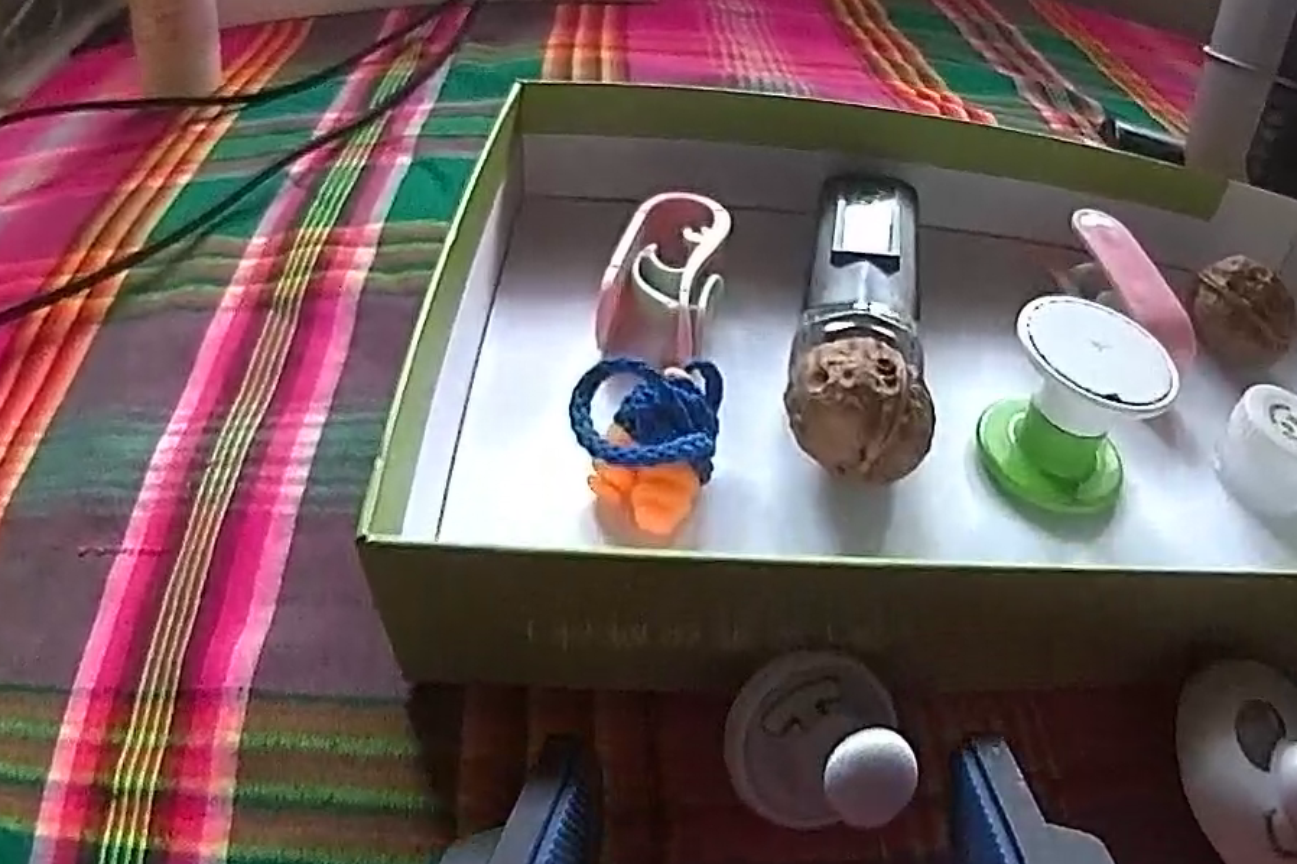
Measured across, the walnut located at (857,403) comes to 2.9 cm.
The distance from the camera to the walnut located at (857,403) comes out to 15.1 cm.
